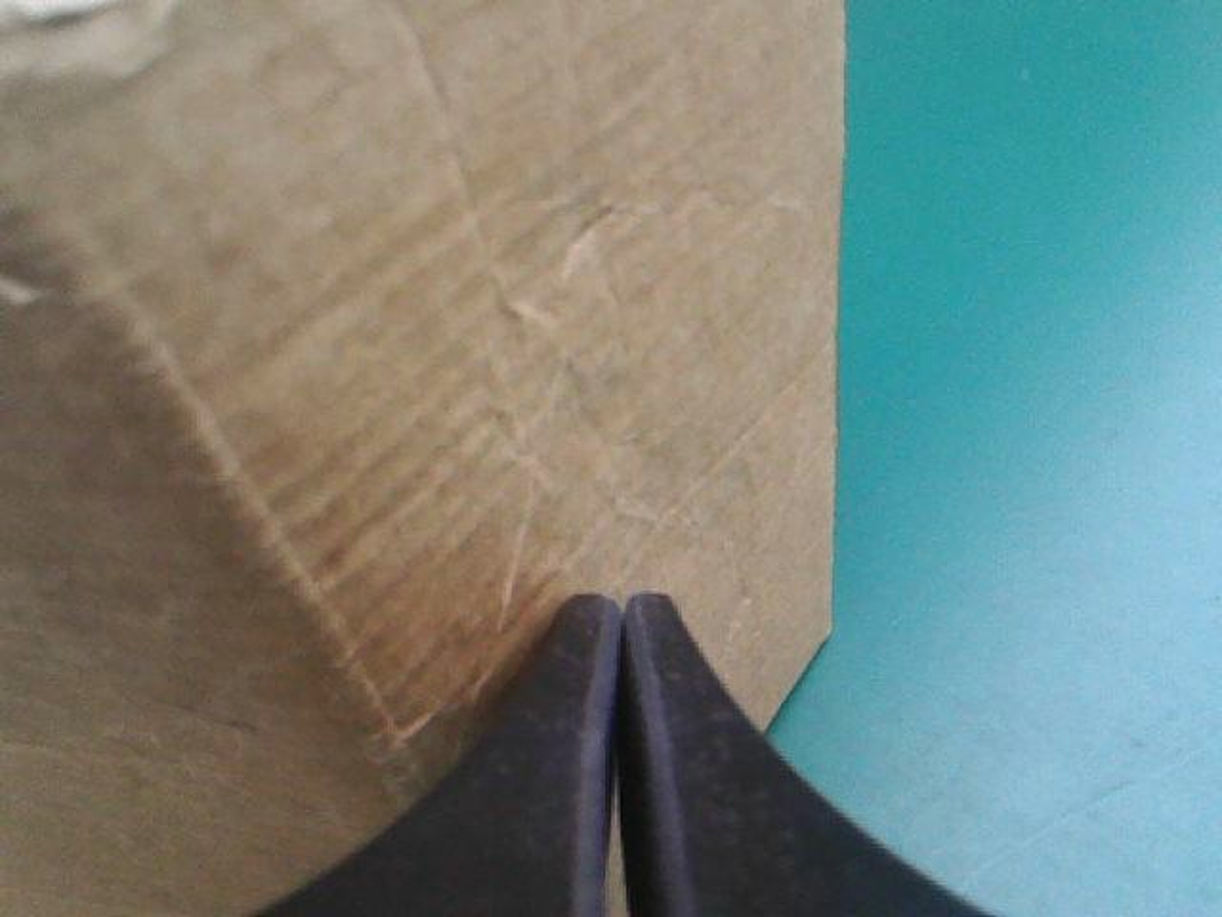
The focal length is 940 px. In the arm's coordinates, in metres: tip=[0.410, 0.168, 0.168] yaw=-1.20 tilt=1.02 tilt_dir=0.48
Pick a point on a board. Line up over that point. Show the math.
Board: at (384, 383)
Where the gripper would land: (687, 850)
Error right in the picture ≈ -0.011 m
Error up in the picture ≈ 0.001 m
Picture right, in the arm's axes = (cos(yaw), sin(yaw)) = (cos(-1.20), sin(-1.20)) = (0.362, -0.932)
Picture up, in the arm's axes = (-sin(yaw), cos(yaw)) = (0.932, 0.362)
Move = error right · picture right + error up · picture up = -0.011 · (0.362, -0.932) + 0.001 · (0.932, 0.362) = (-0.003, 0.011) m
Target = tip + move = (0.410, 0.168) + (-0.003, 0.011) = (0.407, 0.179) m
Length of the move = √((-0.003)² + 0.011²) = 0.011 m
Lined up before moving (within 0.02 m)? 0.011 < 0.02, so yes
